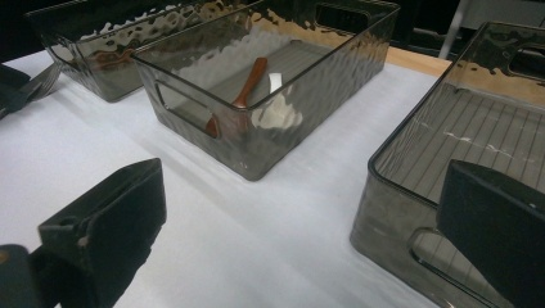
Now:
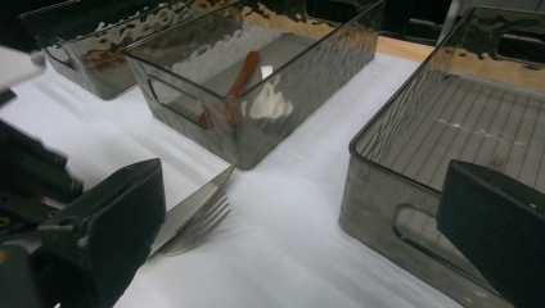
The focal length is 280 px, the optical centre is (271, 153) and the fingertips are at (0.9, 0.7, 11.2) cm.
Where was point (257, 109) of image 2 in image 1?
[268, 119]
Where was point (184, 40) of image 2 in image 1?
[192, 44]
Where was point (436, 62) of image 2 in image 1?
[451, 77]
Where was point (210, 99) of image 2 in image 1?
[220, 108]
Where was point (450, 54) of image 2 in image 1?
[462, 68]
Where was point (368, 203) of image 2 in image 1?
[383, 222]
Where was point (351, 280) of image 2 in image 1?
[361, 299]
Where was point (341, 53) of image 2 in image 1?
[352, 63]
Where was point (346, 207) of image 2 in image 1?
[359, 224]
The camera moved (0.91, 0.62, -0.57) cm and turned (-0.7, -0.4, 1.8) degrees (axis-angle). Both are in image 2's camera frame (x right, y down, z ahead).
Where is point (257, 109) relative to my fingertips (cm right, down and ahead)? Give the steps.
Match in image 1: (268, 119)
Lens distortion: small
Corrected for the turn = (268, 119) rotated by (0.7, 0.4, -1.8) degrees = (269, 116)
Disparity in x = 269 - 257 = 12 px
Pixels from centre = 269 - 271 = -2 px
Depth = (focal length * move right - pixels from centre * move ahead) / disparity = (280 * 0.91 - (-2) * (-0.57)) / 12 = (254.8 - 1.14) / 12 = 253.66 / 12 = 21.1 cm
Right of the camera = (x - centre x) * depth / focal length = (257 - 271) * 21.1 / 280 = -1.1 cm
Down from the camera = (y - centre y) * depth / focal length = (109 - 153) * 21.1 / 280 = -3.3 cm
Offset = (right, down, depth) - fingertips = (-1.1, -3.3, 21.1) - (0.9, 0.7, 11.2) = (-2.0, -4.0, 9.9) cm
Would closing now pinch that exact spot? no
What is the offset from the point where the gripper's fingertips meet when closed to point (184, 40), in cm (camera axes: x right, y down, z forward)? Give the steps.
Match in image 1: (192, 44)
Lens distortion: small
Corrected for the turn = (192, 44) rotated by (0.7, 0.4, -1.8) degrees = (190, 43)
Disparity in x = 190 - 184 = 6 px, too small to triangulate
Depth by eye ≈ 30.8 cm
Right of the camera ≈ -9.7 cm
Down from the camera ≈ -12.6 cm
Offset = (right, down, depth) - fingertips = (-9.7, -12.6, 30.8) - (0.9, 0.7, 11.2) = (-10.6, -13.3, 19.6) cm
Would closing now pinch that exact spot? no
